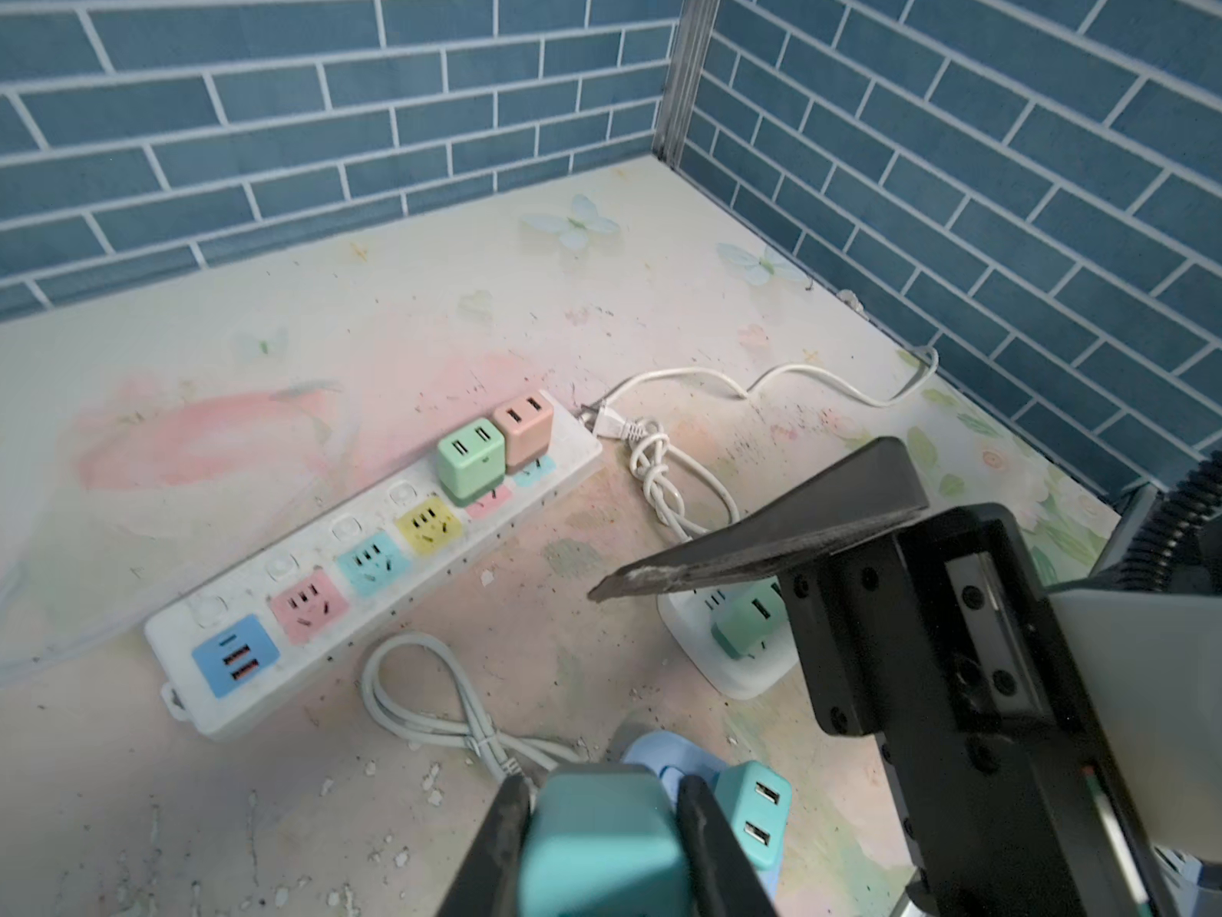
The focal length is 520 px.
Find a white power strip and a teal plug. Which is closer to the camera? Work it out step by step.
White power strip: at (244, 640), depth ≈ 29.2 cm
Teal plug: at (755, 793), depth ≈ 25.2 cm
Compare the depths: 25.2 < 29.2
Answer: teal plug
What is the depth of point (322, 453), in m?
0.400
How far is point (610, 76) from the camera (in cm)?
67.4
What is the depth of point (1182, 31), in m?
0.413
